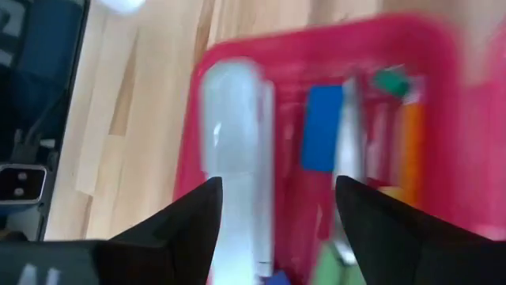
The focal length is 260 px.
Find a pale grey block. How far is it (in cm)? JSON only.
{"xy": [233, 119], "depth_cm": 14.2}
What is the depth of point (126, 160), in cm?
24.6
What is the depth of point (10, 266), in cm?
3.5
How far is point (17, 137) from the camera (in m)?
0.301
